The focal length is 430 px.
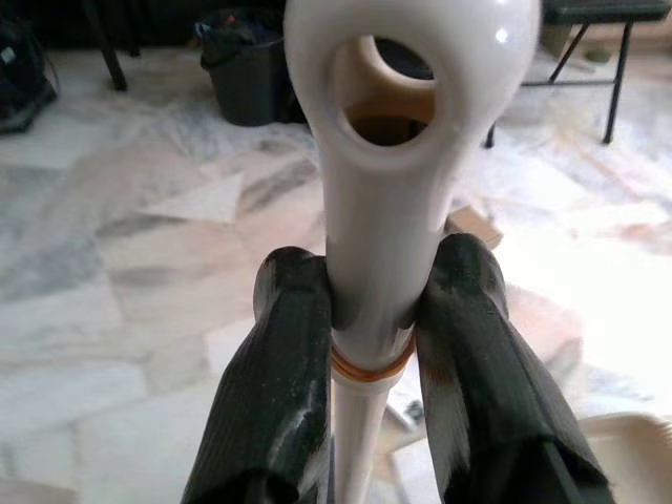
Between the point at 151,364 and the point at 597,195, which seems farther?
the point at 597,195

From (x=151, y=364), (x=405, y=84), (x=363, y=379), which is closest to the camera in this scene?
(x=405, y=84)

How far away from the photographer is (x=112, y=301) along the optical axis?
0.916 m

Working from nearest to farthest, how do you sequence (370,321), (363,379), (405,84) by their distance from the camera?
(405,84), (370,321), (363,379)

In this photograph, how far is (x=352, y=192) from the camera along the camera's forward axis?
2.63 inches

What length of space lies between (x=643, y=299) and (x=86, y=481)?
118.7 cm

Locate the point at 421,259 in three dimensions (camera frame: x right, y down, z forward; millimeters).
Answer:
(15, 1, 77)

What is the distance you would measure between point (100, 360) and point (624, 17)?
57.03 inches

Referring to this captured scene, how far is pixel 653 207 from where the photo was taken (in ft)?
3.864

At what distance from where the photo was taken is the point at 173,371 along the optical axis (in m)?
0.833

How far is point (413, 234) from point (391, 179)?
0.48 inches

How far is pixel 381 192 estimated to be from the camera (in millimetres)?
64

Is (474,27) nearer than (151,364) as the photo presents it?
Yes

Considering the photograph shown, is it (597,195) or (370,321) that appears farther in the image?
(597,195)

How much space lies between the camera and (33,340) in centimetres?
86.5

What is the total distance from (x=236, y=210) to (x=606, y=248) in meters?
0.938

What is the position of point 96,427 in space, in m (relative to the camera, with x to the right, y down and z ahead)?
(-0.447, 0.322, 0.783)

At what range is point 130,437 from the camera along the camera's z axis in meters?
0.773

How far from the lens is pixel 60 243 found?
100.7 centimetres

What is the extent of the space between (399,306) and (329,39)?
5.0cm

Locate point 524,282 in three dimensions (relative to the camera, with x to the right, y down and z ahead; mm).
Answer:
(427, 71, 988)

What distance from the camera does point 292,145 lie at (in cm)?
127.8

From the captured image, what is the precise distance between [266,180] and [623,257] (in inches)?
36.77
